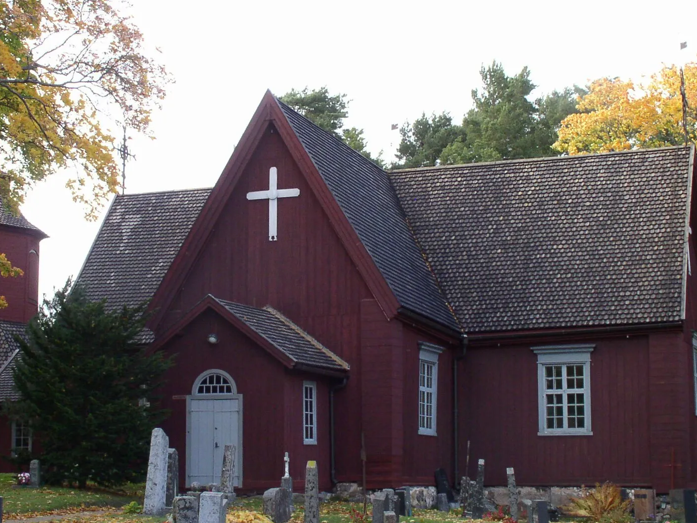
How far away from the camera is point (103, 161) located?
21.8 m

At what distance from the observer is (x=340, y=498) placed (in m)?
24.5

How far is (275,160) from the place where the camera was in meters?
26.5

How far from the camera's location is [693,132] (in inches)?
1592

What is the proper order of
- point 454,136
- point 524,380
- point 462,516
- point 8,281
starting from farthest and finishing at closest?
1. point 454,136
2. point 8,281
3. point 524,380
4. point 462,516

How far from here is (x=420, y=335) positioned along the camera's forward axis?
85.1ft

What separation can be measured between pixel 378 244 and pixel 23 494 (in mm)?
9545

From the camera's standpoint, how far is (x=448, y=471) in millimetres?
27022

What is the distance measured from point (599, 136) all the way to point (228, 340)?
23.5 m

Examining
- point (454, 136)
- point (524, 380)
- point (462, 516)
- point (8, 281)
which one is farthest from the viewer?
point (454, 136)

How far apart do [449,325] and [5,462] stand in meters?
18.3

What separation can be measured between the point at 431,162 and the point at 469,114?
3690 millimetres

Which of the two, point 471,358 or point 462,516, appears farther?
point 471,358

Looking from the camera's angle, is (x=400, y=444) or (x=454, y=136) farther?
(x=454, y=136)

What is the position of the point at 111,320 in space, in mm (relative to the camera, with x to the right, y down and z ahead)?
(-5089, 1259, 23790)

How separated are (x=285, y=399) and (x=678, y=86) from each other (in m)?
23.5

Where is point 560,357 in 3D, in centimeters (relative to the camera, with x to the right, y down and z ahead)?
(498, 225, 2643)

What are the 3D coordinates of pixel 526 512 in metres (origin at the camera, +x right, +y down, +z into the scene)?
(2.88, 4.06, 18.20)

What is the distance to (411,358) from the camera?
996 inches

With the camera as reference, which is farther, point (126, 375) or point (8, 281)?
point (8, 281)

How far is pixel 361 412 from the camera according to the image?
24710mm

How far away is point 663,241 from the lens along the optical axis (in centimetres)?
2668

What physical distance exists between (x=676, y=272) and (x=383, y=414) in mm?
7567
